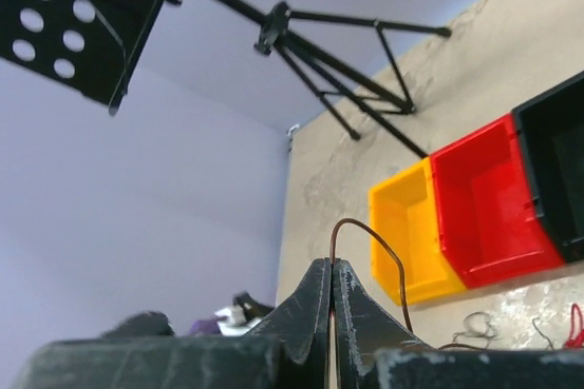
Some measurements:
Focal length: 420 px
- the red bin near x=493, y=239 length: 18.1 cm
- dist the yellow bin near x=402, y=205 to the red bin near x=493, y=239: 16.9 cm
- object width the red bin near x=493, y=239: 11.6 cm
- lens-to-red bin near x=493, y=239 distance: 53.9 cm
